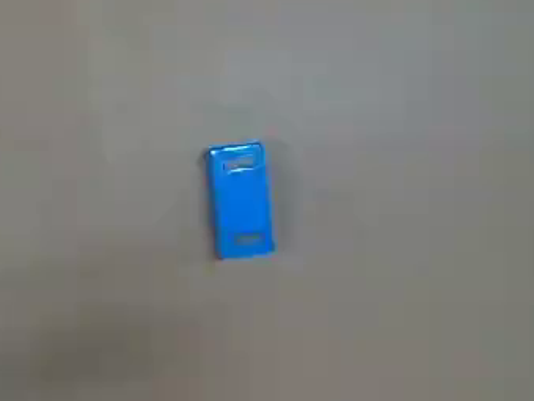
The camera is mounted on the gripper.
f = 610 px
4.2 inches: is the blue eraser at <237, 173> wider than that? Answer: No
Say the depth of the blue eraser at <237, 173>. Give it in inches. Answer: 22.8 inches
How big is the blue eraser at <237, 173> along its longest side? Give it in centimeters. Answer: 10.8 centimeters
